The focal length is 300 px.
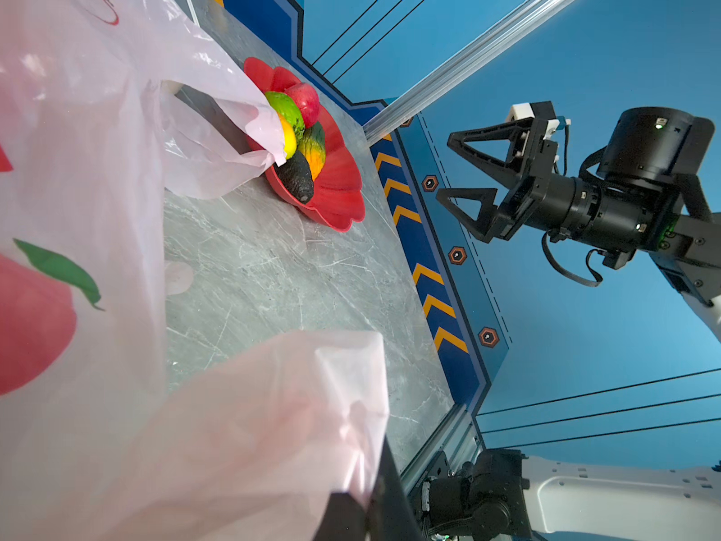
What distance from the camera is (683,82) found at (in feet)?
1.789

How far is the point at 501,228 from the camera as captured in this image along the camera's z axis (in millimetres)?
340

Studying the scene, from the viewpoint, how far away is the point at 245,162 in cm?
29.5

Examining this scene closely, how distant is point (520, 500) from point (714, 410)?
45.0 cm

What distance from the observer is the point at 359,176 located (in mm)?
547

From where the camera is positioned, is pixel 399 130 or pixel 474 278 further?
pixel 399 130

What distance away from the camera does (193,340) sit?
263mm

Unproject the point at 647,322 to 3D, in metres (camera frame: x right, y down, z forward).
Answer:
(0.544, 0.092, 0.563)

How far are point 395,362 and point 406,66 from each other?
64.9 centimetres

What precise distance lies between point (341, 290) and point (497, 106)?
1.953 ft

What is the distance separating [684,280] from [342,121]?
66.3 cm

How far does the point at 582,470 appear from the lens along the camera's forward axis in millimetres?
351

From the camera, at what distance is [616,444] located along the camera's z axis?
1.896 ft

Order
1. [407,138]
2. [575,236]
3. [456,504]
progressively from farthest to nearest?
[407,138], [456,504], [575,236]

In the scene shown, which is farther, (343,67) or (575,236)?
(343,67)

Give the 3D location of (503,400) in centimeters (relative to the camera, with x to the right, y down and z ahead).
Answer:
(33.0, 27.9, 69.4)

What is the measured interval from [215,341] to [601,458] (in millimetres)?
739

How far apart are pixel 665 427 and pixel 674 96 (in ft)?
1.870

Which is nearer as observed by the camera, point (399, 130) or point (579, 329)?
point (579, 329)

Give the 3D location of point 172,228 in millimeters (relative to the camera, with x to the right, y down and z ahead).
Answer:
(-172, -36, 282)

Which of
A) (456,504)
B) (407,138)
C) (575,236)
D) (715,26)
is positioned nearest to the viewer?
(575,236)

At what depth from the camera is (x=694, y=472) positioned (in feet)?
1.032

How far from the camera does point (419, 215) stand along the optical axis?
808 mm
